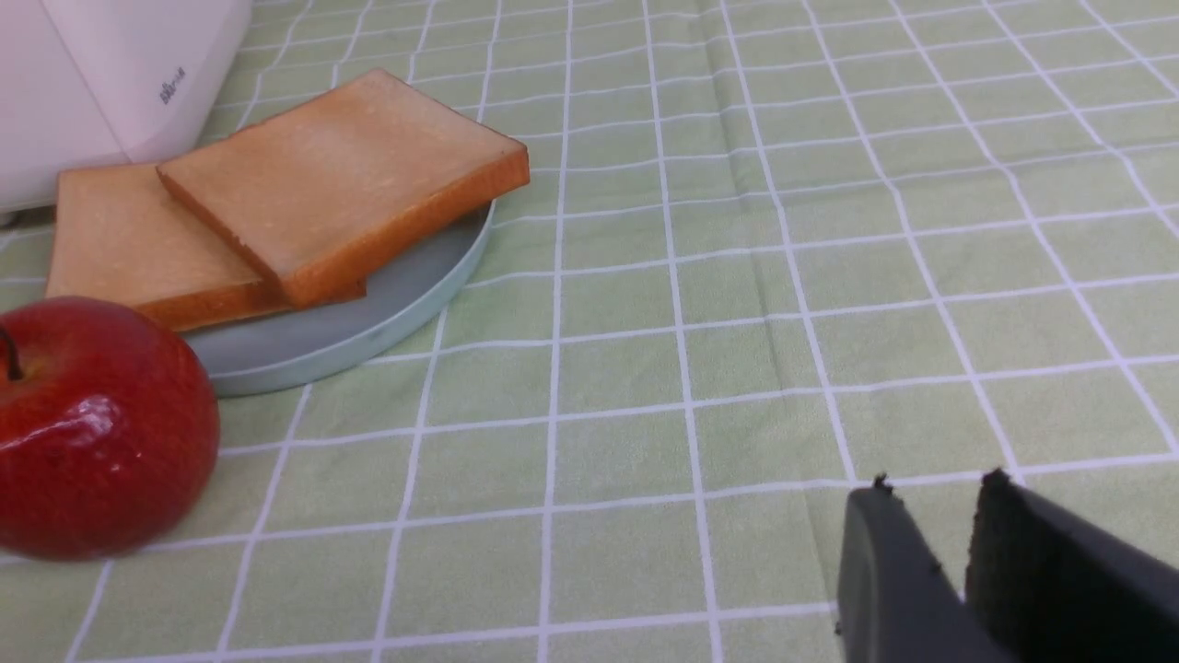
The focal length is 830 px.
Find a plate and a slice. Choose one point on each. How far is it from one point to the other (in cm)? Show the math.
Plate: pixel (272, 353), depth: about 33.8 cm
Slice: pixel (350, 176), depth: about 35.3 cm
Offset across the image: about 7.9 cm
Depth offset = 35.3 - 33.8 = 1.5 cm
Total distance = sqrt(offset across the image^2 + depth offset^2) = sqrt(7.9^2 + 1.5^2) = 8.0 cm
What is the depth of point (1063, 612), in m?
0.09
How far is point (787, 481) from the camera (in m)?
0.26
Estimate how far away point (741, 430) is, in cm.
27.8
